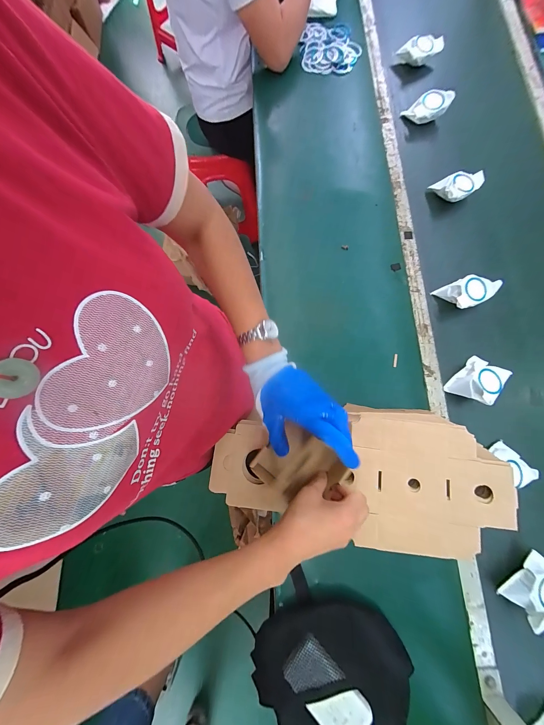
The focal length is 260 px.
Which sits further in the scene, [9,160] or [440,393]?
[440,393]

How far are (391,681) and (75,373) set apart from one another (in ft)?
2.21

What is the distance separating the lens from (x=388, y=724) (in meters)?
0.43

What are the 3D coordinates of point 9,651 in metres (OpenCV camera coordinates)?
(-0.182, 0.201, 0.179)

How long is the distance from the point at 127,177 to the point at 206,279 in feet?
0.47

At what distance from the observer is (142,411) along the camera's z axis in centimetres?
20.8

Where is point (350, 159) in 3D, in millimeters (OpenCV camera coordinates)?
(200, -519, 660)

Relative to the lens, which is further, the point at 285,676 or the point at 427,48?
the point at 427,48

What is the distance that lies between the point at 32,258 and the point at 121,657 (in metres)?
0.32

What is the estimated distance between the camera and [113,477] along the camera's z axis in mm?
194

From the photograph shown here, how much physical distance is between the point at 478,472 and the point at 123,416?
1.651ft

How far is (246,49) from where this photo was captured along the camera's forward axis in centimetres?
74.8

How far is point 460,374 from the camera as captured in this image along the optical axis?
57.1 cm

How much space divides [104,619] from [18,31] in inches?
16.97

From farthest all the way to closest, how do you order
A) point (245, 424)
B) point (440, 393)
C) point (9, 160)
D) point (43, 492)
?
1. point (440, 393)
2. point (245, 424)
3. point (43, 492)
4. point (9, 160)

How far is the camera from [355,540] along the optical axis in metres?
0.38

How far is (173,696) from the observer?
1.12m

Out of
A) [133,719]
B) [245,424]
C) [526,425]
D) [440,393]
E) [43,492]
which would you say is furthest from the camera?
[133,719]

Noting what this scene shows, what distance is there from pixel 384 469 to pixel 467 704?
0.51 meters

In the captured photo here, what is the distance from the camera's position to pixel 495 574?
538mm

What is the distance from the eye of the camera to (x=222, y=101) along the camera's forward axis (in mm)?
850

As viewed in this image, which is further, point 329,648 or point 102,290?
point 329,648

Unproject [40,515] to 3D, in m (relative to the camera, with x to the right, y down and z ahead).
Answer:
(-0.142, 0.094, 0.158)
